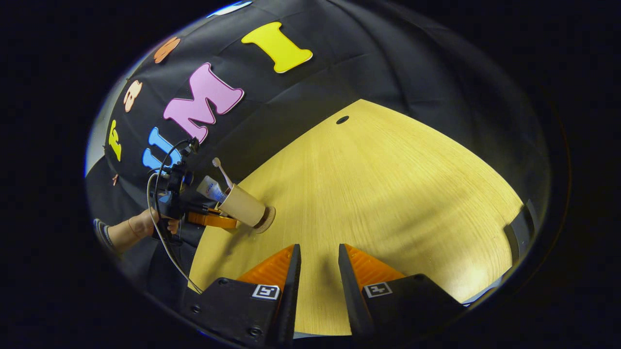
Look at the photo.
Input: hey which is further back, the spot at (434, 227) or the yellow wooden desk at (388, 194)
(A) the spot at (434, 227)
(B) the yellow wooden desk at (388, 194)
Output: (B) the yellow wooden desk at (388, 194)
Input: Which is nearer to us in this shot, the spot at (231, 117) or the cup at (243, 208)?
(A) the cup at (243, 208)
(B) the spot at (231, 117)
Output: (A) the cup at (243, 208)
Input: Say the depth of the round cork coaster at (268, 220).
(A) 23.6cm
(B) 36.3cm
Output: (B) 36.3cm
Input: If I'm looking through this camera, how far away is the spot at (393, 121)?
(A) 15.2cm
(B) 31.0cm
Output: (B) 31.0cm
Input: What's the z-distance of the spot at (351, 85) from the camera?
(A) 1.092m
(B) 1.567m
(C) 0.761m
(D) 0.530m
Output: (D) 0.530m
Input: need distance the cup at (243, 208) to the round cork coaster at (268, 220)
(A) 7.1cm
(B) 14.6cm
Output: (A) 7.1cm
